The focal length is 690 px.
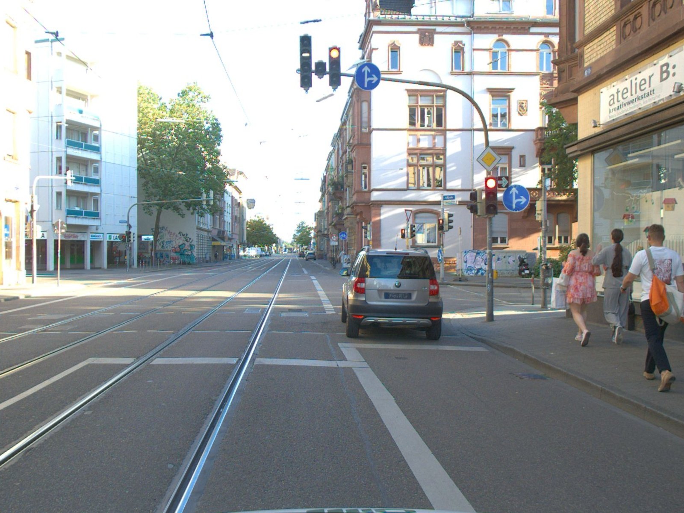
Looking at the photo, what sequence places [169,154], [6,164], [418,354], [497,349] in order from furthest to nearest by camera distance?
[169,154], [6,164], [497,349], [418,354]

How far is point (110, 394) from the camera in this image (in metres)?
7.76

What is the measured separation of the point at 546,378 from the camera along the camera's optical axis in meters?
9.35

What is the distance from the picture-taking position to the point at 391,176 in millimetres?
48658

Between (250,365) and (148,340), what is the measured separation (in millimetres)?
3322

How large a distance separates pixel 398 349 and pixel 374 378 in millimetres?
2976

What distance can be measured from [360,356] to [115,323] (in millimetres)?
7226

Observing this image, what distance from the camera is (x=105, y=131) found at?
63.5 m

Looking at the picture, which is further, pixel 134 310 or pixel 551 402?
pixel 134 310

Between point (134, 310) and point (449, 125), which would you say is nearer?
point (134, 310)

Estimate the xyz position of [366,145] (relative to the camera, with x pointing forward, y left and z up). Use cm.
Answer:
(5004, -177, 767)

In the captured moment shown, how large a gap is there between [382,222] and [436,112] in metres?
10.2

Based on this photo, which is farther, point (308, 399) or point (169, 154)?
point (169, 154)

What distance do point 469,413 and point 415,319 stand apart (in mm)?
5230

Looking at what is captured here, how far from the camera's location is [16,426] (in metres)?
6.30

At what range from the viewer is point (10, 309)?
20716 millimetres

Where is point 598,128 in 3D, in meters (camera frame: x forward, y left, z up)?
(13.58, -5.01, 2.38)

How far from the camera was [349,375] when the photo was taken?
9.02 metres

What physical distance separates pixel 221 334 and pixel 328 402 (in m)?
6.34

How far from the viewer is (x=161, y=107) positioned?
235 feet

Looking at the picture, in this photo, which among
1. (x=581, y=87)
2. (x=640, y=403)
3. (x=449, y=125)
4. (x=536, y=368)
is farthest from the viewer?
(x=449, y=125)

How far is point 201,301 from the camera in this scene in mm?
22007

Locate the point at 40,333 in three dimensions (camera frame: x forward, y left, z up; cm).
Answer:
(1386, 610, -148)
